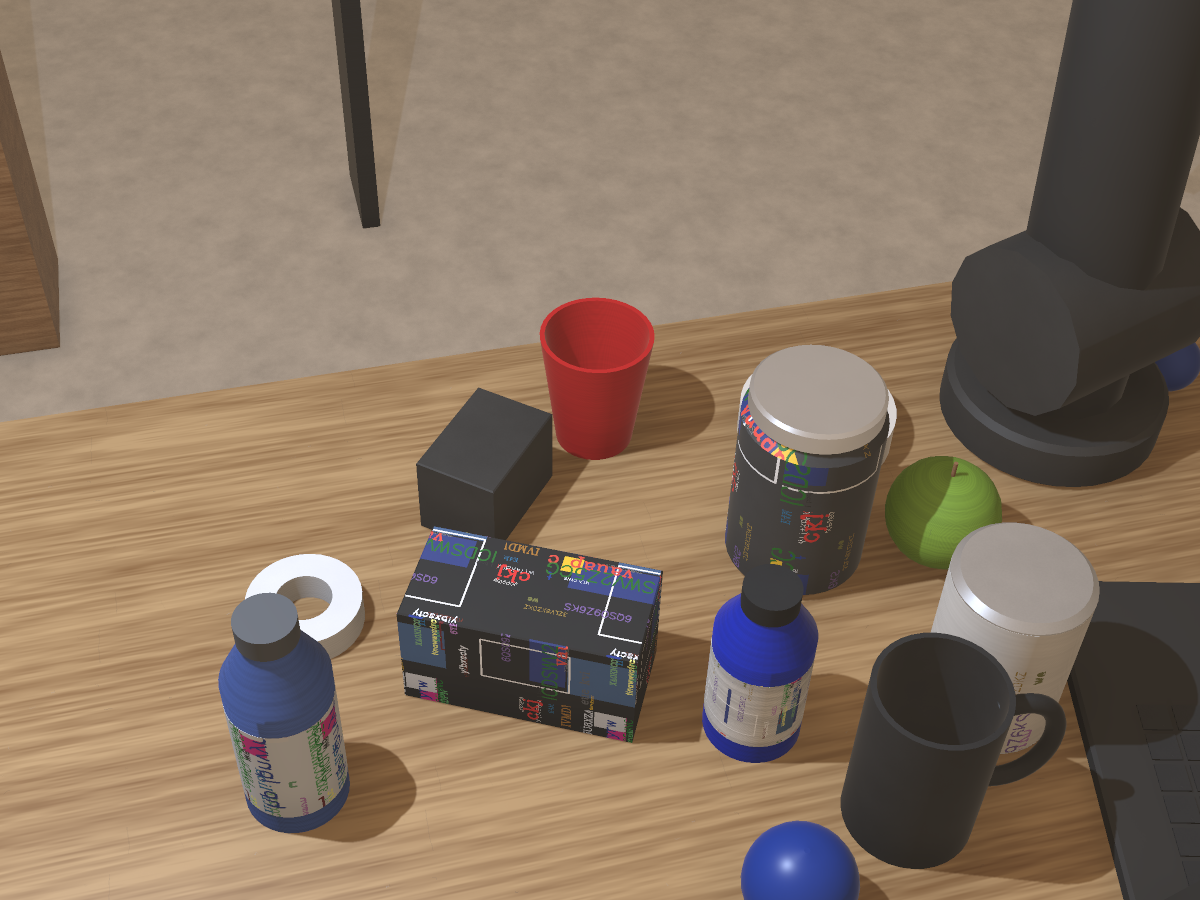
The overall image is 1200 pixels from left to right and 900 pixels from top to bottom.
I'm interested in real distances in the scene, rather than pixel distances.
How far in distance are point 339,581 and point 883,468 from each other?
0.348 m

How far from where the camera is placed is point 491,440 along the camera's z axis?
0.920 m

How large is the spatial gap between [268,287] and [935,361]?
171.4 cm

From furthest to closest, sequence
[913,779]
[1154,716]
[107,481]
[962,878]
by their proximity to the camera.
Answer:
[107,481], [1154,716], [962,878], [913,779]

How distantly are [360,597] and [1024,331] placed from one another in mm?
418

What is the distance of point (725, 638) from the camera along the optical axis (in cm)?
78.4

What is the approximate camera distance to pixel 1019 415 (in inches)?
38.41

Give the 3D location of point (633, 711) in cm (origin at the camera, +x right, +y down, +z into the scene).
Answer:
(1.7, 13.6, 81.7)

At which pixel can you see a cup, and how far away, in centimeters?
(592, 395), 93.8 centimeters

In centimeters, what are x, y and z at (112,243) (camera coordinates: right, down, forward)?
(-82.5, -34.9, 265.0)

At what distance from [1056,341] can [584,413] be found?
0.280 m

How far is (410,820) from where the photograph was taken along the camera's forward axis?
801mm

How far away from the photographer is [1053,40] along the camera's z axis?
10.504ft

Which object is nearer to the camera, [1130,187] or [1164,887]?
[1164,887]

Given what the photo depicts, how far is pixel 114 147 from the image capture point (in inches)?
112.10

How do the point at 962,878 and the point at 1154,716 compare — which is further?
the point at 1154,716

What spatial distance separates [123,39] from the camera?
10.201ft

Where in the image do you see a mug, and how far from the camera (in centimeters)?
[920, 779], 73.5 centimeters

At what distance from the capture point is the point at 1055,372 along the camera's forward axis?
918 mm
